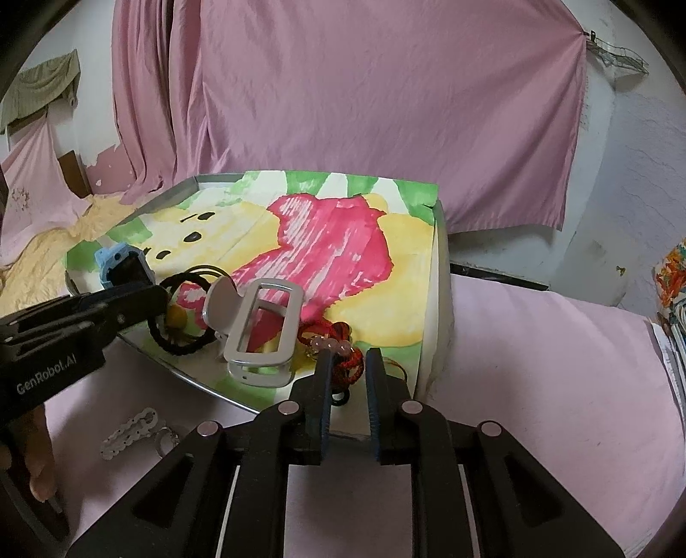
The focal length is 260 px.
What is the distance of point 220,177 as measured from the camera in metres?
0.32

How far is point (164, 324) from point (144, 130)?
1582mm

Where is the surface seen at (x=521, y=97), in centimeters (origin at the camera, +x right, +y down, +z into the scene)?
(57.7, -62.9, 53.9)

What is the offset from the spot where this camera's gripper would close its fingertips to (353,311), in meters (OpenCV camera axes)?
(0.004, -0.021, 0.050)

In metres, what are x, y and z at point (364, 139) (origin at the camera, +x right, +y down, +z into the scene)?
(0.063, -0.488, 0.761)

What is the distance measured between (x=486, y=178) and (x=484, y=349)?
79.9 centimetres

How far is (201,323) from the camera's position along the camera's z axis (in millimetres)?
165

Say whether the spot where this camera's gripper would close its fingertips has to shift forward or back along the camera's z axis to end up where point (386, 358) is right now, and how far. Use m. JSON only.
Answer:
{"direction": "forward", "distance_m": 0.019}

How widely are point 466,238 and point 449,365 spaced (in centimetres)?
104.1

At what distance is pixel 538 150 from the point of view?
63.4 centimetres

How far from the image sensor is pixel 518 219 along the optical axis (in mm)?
827

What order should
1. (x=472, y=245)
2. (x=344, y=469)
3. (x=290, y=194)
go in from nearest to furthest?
(x=344, y=469)
(x=290, y=194)
(x=472, y=245)

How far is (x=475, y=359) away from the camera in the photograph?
6.06 inches

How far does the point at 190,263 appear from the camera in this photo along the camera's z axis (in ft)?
0.71

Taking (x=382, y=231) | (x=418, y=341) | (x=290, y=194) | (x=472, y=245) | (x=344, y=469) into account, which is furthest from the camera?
(x=472, y=245)

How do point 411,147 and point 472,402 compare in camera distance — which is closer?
point 472,402

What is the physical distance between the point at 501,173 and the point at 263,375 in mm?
918

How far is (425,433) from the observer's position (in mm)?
64

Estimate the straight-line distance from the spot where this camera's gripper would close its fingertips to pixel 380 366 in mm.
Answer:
31

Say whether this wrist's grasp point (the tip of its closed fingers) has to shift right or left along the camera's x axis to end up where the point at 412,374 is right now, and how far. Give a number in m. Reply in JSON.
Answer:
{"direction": "right", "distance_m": 0.036}

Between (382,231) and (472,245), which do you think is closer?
(382,231)

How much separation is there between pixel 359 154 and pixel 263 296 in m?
0.77

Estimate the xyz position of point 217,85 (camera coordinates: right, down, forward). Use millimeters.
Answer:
(-446, -711, 630)

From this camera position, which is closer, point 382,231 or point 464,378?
point 464,378

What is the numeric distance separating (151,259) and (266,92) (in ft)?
2.54

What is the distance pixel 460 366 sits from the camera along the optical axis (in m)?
0.15

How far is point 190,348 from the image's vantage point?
0.14 metres
